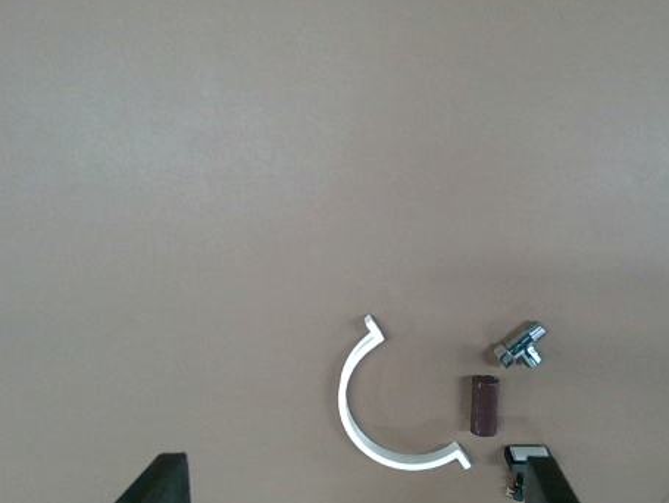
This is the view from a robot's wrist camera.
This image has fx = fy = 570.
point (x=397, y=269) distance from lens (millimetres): 609
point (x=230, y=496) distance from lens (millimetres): 642
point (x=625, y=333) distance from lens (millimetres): 601
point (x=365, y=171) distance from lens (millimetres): 602
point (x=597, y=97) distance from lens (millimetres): 581
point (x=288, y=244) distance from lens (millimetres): 613
